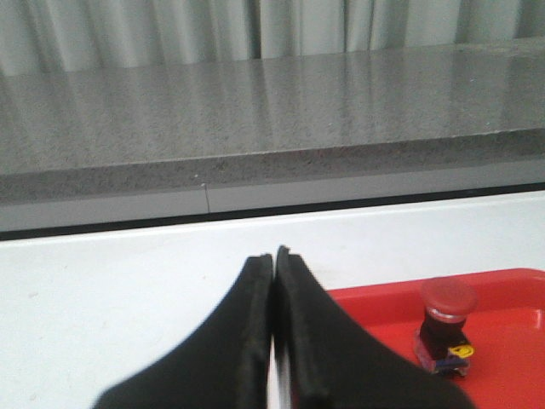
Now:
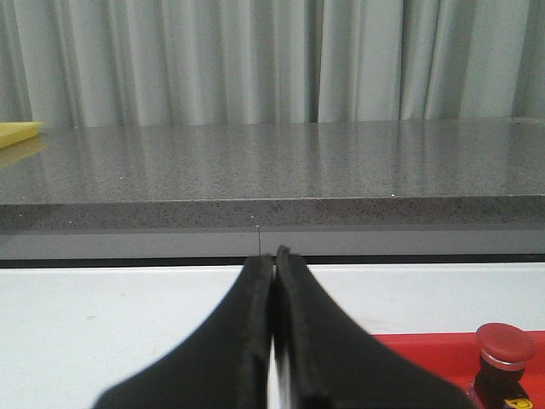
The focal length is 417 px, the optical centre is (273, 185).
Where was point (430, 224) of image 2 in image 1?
[376, 169]
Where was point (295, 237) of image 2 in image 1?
[243, 192]
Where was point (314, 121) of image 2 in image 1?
[258, 57]
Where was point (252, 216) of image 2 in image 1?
[196, 174]
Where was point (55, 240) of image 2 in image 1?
out of view
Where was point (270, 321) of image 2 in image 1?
on the gripper
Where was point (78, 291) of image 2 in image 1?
[15, 270]
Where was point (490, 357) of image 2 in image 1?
[435, 311]
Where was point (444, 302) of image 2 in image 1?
[391, 247]
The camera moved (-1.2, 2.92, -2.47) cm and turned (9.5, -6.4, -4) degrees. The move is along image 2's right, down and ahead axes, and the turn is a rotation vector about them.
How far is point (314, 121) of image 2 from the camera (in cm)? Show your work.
Same point in image 1: (258, 57)
Lens distortion: small
With the camera's turn undone = (258, 57) rotated by (-9.5, 6.4, 4) degrees = (311, 130)
Parallax in y = 130 - 121 = 9 px, too small to triangulate
Estimated depth ≈ 111.4 cm
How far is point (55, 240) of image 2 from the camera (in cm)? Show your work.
Same point in image 1: out of view, so can't triangulate
Estimated depth ≈ 59.0 cm
